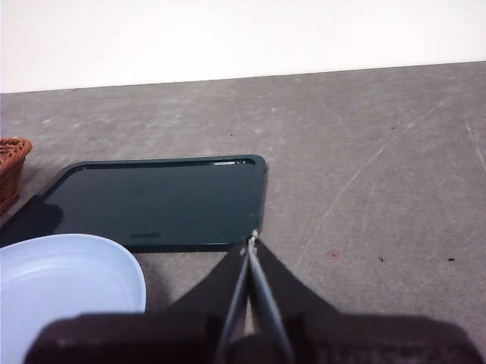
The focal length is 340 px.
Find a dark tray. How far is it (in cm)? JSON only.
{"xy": [151, 201], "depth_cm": 36.6}
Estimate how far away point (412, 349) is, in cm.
5.3
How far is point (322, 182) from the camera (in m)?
0.375
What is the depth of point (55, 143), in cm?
53.1
